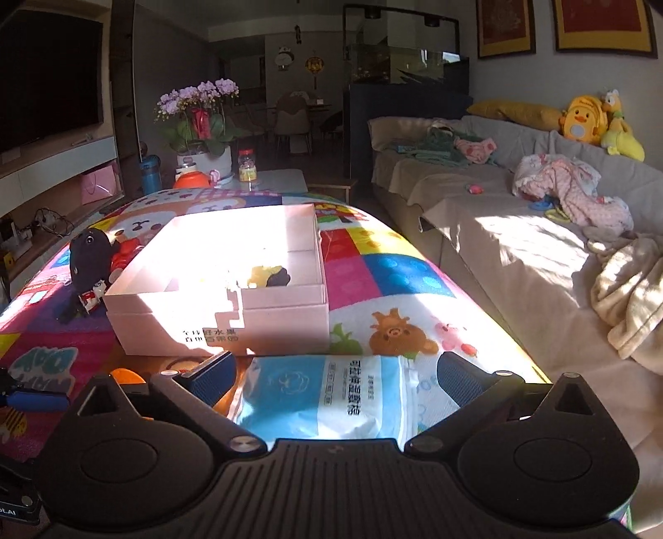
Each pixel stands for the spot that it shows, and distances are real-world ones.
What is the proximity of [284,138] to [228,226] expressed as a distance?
161.72 inches

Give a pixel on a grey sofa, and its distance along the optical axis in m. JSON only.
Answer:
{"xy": [518, 232], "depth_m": 0.714}

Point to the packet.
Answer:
(327, 398)

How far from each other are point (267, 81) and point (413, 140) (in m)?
4.154

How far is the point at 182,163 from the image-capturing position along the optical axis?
3.833 ft

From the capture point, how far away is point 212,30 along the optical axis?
3733 mm

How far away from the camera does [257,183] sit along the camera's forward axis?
125.6 centimetres

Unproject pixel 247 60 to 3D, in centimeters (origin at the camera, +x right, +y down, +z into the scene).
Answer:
(-164.2, -404.5, 449.2)

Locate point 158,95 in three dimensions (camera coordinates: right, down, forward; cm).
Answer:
(-198.5, -205.3, 259.1)

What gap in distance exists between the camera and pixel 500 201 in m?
0.930

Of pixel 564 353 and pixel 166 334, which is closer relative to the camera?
pixel 166 334

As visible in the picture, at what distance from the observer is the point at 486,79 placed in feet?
5.713

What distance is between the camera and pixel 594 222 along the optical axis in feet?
2.209

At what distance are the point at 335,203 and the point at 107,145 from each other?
236.4 centimetres

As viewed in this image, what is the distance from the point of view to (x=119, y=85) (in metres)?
1.819

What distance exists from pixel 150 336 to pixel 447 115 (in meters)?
2.391

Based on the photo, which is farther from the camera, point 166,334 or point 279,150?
point 279,150

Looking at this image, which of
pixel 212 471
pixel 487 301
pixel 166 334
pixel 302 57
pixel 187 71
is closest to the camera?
pixel 212 471

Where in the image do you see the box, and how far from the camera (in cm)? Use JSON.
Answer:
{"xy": [224, 315], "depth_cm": 23.0}

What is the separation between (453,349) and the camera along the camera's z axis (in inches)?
9.64
